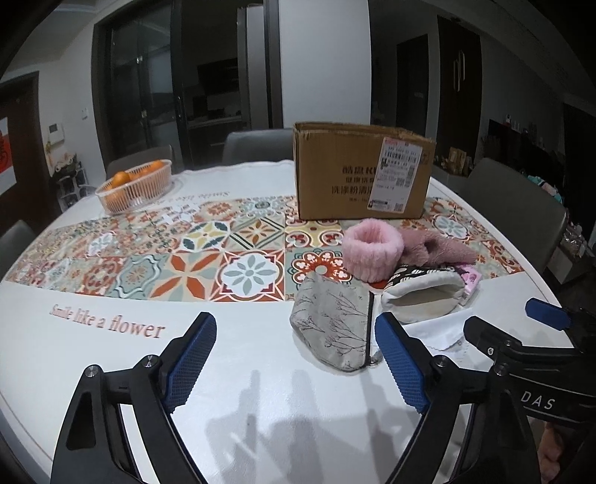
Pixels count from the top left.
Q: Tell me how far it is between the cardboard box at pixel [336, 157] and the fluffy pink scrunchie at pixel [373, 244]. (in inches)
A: 6
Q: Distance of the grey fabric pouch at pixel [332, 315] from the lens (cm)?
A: 21
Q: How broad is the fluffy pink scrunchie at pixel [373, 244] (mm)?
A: 66
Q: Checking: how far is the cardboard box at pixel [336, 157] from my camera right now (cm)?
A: 31
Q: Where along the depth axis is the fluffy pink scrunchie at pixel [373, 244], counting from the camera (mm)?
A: 239
